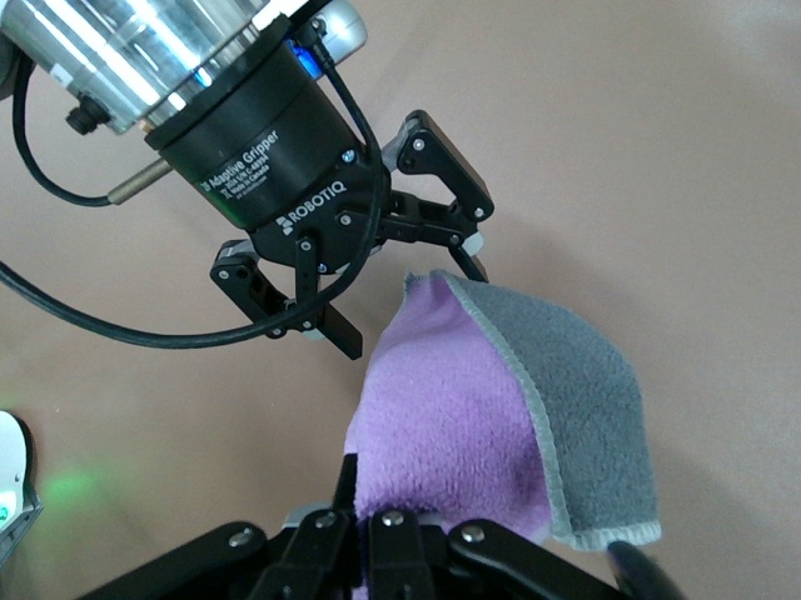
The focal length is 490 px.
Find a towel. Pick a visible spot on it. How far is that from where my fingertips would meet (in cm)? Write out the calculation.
Where the fingertips would meet: pixel (371, 478), depth ≈ 16.4 cm
Towel: pixel (498, 413), depth ≈ 15.3 cm
Forward = object depth - fingertip depth = 15.3 - 16.4 = -1.1 cm
Right of the fingertips ≈ 4.1 cm
Down from the fingertips ≈ -2.5 cm
Straight-line distance = √(forward² + right² + down²) = √((-1.1)² + 4.1² + (-2.5)²) = 4.9 cm
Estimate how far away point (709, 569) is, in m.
0.357
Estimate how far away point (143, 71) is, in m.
0.166
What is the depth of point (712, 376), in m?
0.373
